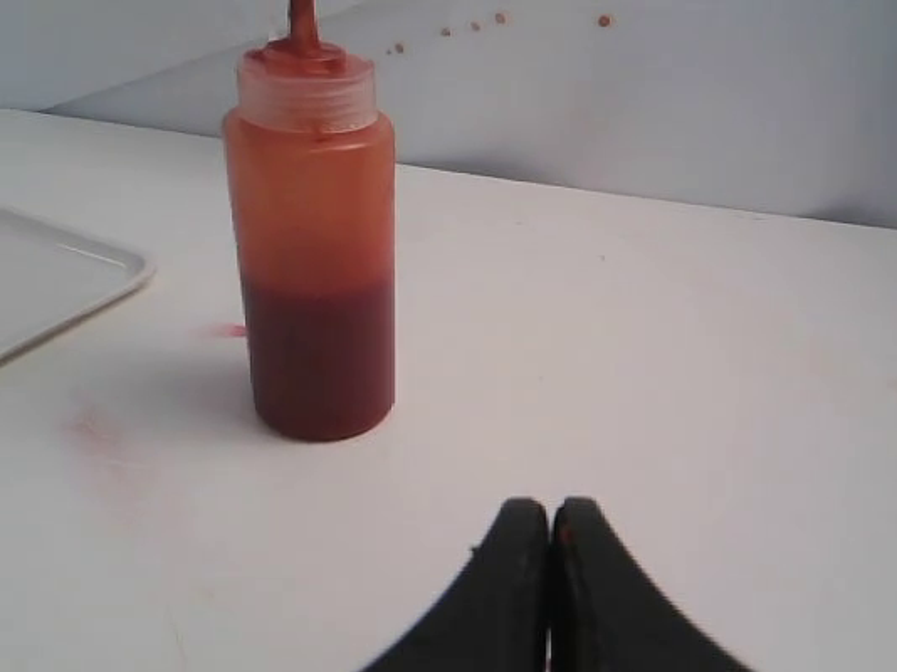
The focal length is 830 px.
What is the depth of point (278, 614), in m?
0.316
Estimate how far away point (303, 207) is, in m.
0.336
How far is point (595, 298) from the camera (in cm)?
55.5
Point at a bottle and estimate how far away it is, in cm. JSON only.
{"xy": [308, 138], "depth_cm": 32.6}
